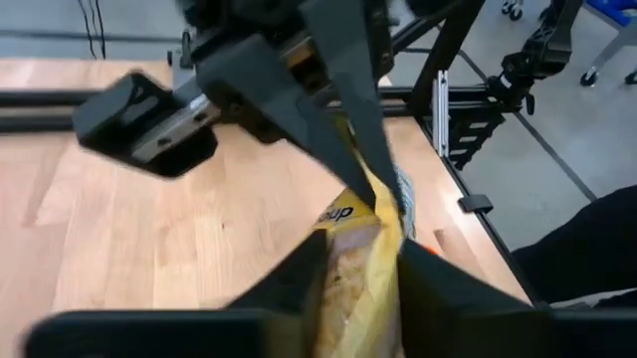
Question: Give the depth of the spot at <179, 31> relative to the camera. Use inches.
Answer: The depth is 86.1 in.

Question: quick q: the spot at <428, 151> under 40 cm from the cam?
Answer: no

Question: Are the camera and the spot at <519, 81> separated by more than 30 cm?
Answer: yes

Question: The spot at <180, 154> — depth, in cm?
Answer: 16.9 cm.

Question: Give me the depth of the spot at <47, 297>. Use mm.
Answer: It's about 329 mm away.

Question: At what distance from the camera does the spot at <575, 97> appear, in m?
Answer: It's roughly 2.651 m from the lens.

